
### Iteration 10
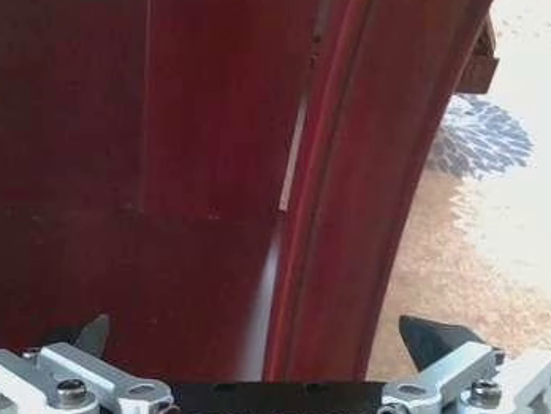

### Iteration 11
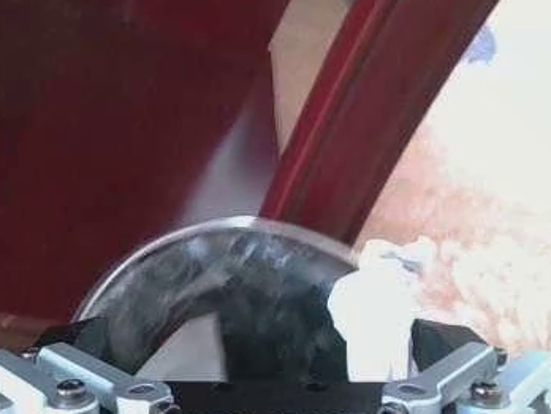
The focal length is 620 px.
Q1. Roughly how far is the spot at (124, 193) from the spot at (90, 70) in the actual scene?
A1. 172 mm

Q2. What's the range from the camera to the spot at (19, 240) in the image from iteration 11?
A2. 517 mm

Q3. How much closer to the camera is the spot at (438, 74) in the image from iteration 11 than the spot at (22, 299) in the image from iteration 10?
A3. 284 mm

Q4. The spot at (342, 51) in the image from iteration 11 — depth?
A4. 387 mm

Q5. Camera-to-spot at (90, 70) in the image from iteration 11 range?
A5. 676 mm

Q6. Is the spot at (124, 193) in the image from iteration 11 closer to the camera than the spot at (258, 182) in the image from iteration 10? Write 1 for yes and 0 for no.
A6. 1

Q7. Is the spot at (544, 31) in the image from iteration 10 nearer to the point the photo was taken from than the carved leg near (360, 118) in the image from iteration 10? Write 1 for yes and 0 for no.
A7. 0

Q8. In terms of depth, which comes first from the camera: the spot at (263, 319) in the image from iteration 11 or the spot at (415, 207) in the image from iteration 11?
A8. The spot at (263, 319) in the image from iteration 11

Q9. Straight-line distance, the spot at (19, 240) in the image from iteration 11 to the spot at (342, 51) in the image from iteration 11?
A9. 317 mm

